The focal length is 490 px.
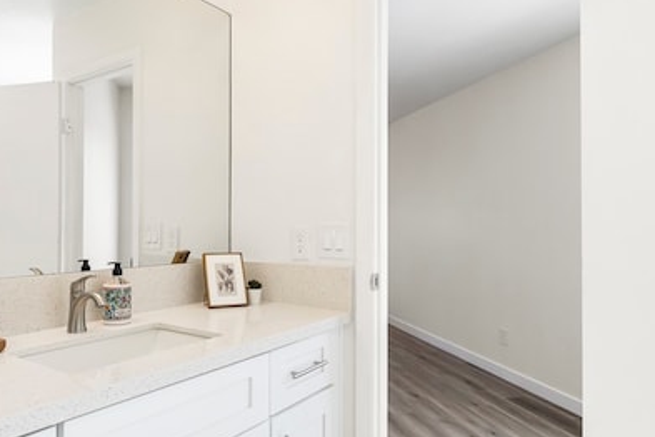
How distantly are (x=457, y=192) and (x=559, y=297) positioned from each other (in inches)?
55.4

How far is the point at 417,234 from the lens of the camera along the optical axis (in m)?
5.31

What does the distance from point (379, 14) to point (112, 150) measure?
3.22ft

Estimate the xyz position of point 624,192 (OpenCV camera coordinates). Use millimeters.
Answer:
(298, -25, 552)

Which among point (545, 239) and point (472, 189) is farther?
point (472, 189)

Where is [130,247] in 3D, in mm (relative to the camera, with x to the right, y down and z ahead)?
(-670, 99, 1566)

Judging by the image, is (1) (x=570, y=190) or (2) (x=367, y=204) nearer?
(2) (x=367, y=204)

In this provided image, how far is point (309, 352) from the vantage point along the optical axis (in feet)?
4.62

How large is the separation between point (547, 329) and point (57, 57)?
3372mm

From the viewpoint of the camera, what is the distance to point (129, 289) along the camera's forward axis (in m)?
1.38

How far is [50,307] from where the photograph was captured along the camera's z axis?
1254 mm

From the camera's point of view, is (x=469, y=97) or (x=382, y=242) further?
(x=469, y=97)

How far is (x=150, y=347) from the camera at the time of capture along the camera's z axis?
4.59 feet

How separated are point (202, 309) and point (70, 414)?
916 millimetres

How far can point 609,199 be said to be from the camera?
567 mm

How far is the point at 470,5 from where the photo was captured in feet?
9.28

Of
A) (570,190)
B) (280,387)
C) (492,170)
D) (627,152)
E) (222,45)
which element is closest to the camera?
(627,152)

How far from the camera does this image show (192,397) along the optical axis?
98cm

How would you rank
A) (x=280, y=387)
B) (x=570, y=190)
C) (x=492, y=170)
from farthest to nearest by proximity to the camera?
1. (x=492, y=170)
2. (x=570, y=190)
3. (x=280, y=387)

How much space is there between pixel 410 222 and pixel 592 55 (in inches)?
192

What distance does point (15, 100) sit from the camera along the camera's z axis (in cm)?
123

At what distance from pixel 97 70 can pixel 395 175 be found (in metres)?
4.48

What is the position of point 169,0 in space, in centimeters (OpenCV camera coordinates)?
(-58, -79, 174)
